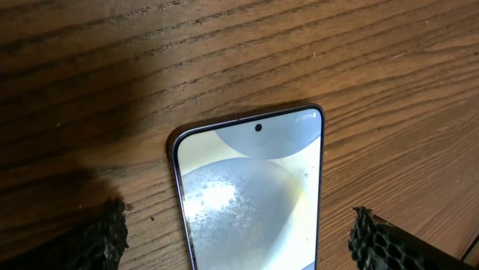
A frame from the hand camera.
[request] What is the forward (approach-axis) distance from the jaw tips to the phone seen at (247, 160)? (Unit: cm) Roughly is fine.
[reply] 2
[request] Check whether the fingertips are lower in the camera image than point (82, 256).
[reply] no
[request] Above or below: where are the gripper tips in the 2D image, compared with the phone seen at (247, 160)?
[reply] below
